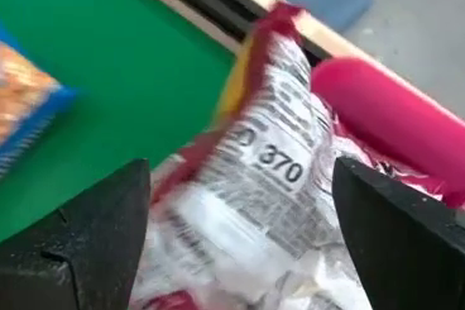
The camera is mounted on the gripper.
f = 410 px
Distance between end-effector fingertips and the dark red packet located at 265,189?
0.7 cm.
